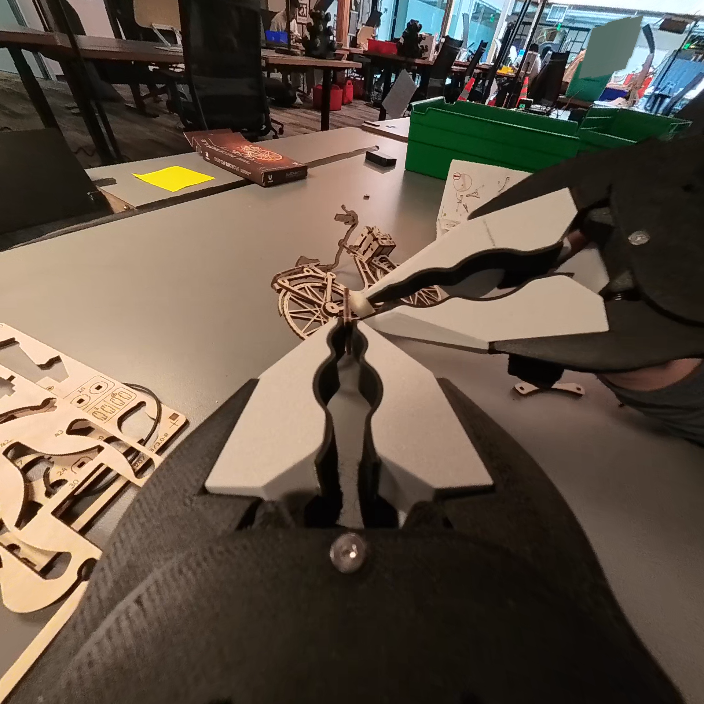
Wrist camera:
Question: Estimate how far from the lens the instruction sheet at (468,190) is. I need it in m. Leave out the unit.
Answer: 0.42

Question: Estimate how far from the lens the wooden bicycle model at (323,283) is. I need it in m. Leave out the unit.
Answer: 0.23

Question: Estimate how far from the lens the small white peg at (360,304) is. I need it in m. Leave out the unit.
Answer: 0.15

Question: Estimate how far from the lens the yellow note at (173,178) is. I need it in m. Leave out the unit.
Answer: 0.44

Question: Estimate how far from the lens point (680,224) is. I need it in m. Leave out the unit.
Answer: 0.10

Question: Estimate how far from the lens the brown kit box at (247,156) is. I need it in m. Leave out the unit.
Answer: 0.48

